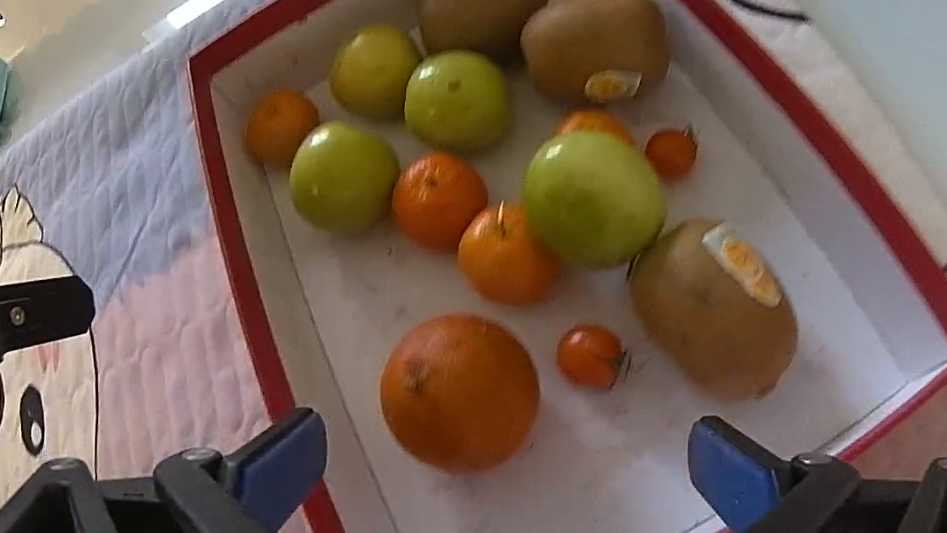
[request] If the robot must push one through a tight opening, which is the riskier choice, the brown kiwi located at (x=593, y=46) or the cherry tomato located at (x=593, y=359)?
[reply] the brown kiwi
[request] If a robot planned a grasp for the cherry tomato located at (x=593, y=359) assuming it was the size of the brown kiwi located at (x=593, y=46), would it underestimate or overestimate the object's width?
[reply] overestimate
